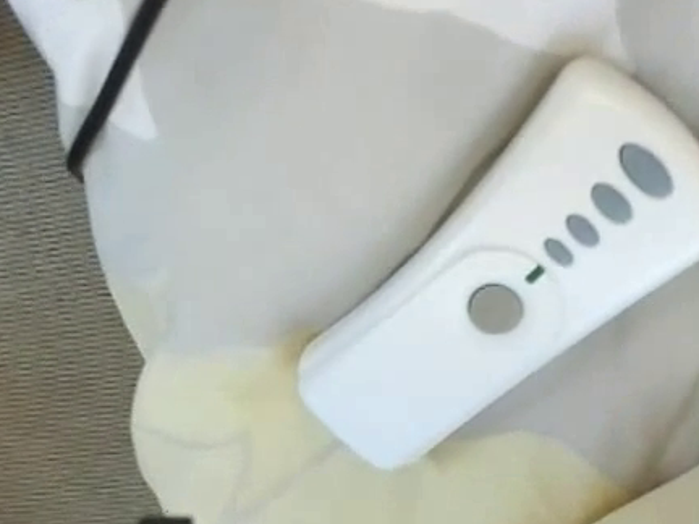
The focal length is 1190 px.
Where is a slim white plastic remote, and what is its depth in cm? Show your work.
Pixel: (591, 214)
Edge pixels: (351, 449), (679, 121)
Size in the image = √((679 - 351)² + (449 - 121)²) = 464 px
Physical size ≈ 13.1 cm
Depth = focal length × physical size / size in the image = 1190 × 13.1 / 464 = 33.6 cm
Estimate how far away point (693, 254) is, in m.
0.308
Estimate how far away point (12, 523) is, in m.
1.280
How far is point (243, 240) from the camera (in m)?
0.343
